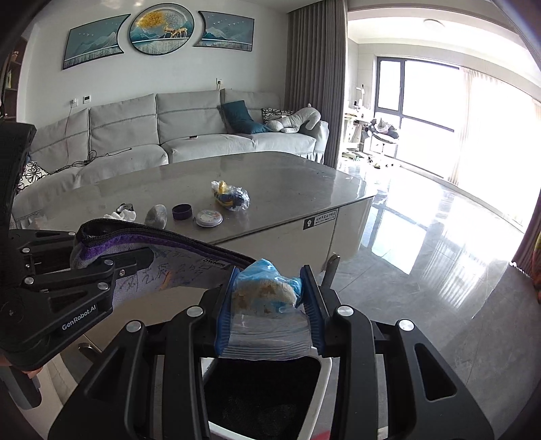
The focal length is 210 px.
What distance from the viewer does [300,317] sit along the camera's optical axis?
0.085 meters

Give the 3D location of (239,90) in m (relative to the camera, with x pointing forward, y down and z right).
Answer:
(2.085, -1.561, -0.350)

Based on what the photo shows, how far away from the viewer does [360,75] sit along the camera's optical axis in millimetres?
3135

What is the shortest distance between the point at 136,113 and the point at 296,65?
214.3 centimetres

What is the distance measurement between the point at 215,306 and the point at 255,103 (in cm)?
259.7

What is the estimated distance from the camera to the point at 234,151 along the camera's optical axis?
1617 millimetres

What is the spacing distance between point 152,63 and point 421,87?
4.181 metres

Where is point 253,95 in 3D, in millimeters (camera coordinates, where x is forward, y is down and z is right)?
(2189, -1545, -196)

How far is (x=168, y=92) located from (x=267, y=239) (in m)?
2.280

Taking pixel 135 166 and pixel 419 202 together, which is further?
pixel 419 202

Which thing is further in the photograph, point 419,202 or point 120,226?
point 419,202

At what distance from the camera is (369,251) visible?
105.1cm

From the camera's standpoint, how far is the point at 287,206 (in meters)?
0.495

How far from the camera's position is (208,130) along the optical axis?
193.2 cm

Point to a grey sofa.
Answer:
[189,132]

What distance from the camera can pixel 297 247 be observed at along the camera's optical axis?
509 mm

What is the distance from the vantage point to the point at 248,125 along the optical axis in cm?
190.4

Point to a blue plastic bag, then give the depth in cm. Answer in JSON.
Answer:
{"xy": [267, 288], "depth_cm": 8.6}

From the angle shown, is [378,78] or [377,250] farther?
[378,78]
